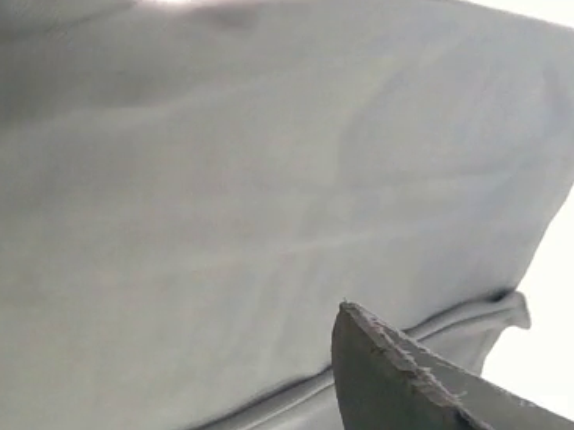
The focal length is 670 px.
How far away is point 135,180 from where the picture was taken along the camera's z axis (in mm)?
183

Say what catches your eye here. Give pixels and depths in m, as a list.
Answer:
- sleeve hem (268, 422): 0.319 m

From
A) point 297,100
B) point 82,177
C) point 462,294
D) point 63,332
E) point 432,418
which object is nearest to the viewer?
point 432,418

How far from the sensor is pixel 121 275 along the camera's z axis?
0.651 ft

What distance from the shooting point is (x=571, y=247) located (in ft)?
1.762

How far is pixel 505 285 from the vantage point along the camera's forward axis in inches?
18.52

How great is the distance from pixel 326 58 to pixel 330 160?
4.4 centimetres

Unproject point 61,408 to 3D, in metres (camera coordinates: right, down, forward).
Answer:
(-0.073, 0.063, 0.209)

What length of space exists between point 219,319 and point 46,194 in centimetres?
10.2

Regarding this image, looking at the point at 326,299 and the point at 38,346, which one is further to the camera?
the point at 326,299

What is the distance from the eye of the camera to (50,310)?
0.606 ft

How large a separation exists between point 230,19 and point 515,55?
173 millimetres

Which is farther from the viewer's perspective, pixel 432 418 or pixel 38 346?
pixel 38 346

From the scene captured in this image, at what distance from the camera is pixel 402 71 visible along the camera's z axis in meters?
0.251

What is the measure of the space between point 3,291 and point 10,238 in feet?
0.055

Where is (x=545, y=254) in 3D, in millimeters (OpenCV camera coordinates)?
(175, 27, 493)

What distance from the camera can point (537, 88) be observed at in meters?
0.343

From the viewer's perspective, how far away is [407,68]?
0.825 ft
